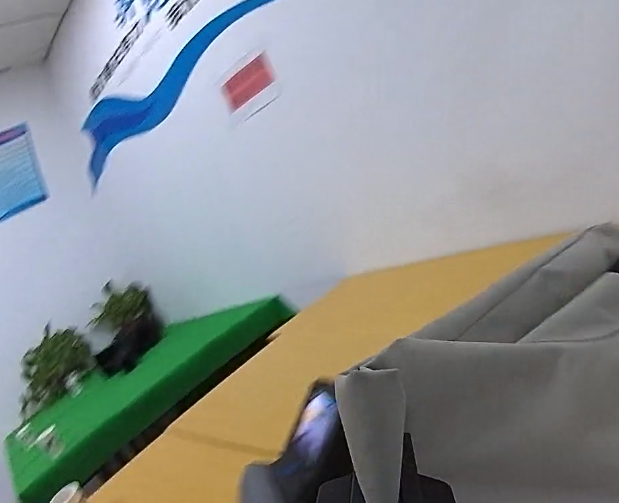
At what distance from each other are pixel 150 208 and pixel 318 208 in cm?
99.2

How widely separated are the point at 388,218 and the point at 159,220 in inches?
45.55

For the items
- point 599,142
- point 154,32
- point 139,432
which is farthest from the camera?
point 154,32

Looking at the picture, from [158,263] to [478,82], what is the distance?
1612 millimetres

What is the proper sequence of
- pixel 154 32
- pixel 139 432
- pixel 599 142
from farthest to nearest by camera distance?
1. pixel 154 32
2. pixel 139 432
3. pixel 599 142

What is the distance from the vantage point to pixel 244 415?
632mm

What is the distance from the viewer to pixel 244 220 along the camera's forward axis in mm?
1468

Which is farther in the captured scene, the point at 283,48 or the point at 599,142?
the point at 283,48

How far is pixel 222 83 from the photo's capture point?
1.384 metres

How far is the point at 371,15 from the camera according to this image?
3.176ft

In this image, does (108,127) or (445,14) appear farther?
(108,127)

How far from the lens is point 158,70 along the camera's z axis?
5.267 ft

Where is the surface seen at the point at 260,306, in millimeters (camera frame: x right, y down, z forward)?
(-179, 197, 1478)

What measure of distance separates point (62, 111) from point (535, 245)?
278.3 cm

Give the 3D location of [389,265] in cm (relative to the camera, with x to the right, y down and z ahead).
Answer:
(22.9, 4.0, 116.8)

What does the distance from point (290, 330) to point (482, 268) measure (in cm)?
48.0

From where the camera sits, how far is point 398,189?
1067mm

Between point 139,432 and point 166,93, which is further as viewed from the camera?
point 166,93

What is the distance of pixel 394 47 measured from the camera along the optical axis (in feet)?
3.129

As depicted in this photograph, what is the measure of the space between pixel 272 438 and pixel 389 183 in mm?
756

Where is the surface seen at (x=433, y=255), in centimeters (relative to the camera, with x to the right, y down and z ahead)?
(33.1, 0.7, 106.9)

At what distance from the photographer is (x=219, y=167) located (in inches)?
58.19

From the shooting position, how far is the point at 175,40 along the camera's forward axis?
4.907 feet
